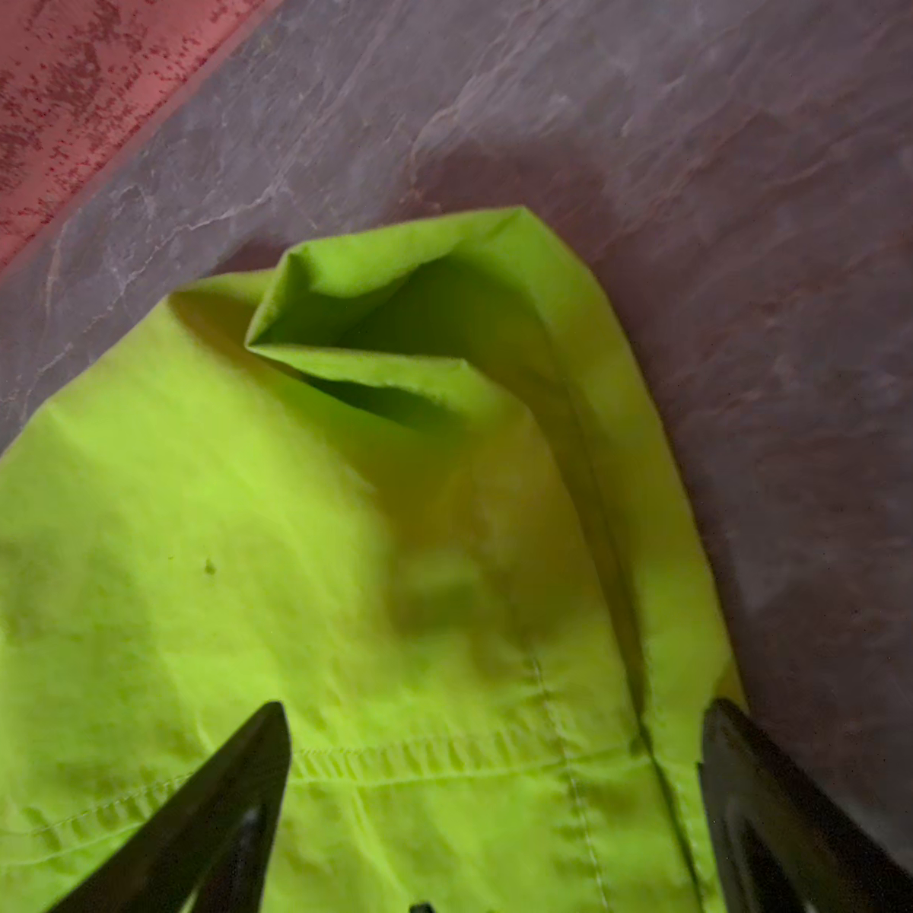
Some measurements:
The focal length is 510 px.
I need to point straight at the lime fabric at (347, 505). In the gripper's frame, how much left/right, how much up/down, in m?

You'd move 0.031 metres to the left and 0.021 metres up.

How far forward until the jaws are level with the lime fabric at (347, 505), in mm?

Something like 40 millimetres.

